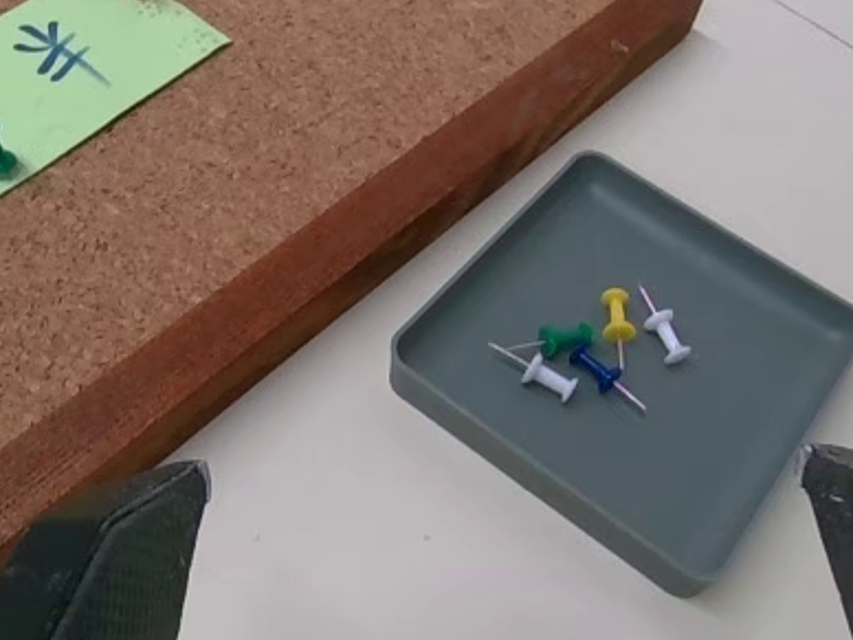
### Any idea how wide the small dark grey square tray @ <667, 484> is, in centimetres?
About 9.1 cm.

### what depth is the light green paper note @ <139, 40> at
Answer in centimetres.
Maybe 24.2 cm.

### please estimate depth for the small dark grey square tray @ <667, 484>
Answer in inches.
The small dark grey square tray @ <667, 484> sits about 7.9 in away.

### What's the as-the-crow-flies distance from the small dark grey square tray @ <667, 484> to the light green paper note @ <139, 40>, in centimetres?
Straight line: 18.7 cm.

